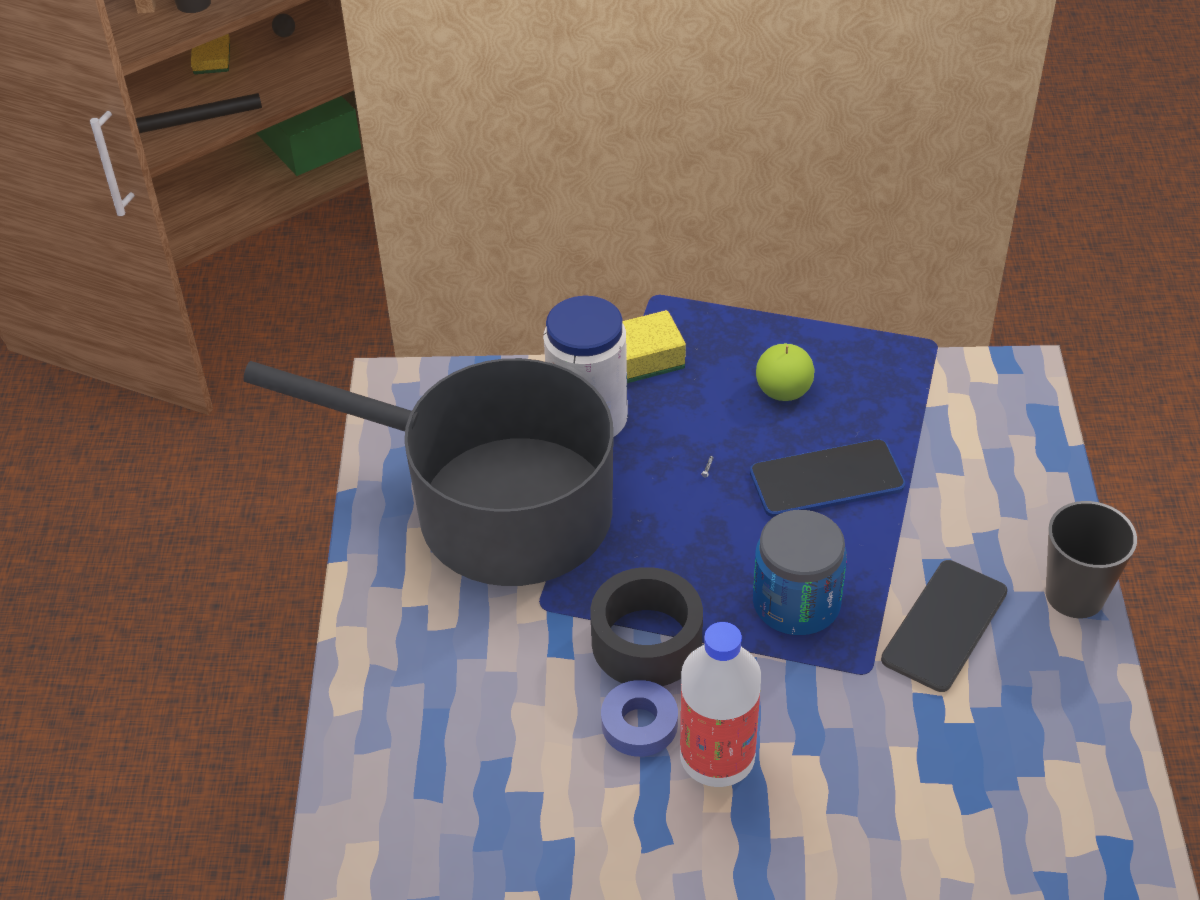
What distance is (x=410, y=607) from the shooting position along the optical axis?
1.70 meters

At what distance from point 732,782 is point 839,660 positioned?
16.8cm

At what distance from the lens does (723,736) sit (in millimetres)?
1494

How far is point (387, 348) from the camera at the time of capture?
2828 mm

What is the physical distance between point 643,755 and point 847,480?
379 mm

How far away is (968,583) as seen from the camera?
5.539ft

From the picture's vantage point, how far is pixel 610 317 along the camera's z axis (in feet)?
5.75

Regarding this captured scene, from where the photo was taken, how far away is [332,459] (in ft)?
8.76

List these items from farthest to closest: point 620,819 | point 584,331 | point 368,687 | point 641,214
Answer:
point 641,214 → point 584,331 → point 368,687 → point 620,819

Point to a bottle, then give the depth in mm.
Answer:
(719, 708), 1464 mm

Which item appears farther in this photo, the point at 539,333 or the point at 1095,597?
the point at 539,333

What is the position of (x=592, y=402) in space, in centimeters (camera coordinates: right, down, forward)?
(-0.7, -4.7, 173.8)

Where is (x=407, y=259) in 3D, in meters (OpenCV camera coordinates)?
(-0.242, -0.240, 2.224)

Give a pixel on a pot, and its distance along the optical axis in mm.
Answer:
(496, 462), 1812 mm

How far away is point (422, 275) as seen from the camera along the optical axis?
88.33 inches

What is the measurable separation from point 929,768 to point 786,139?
2.745ft

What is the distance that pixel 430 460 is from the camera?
1779 millimetres

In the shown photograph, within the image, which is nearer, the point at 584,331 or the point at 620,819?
the point at 620,819

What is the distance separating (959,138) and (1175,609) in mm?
782
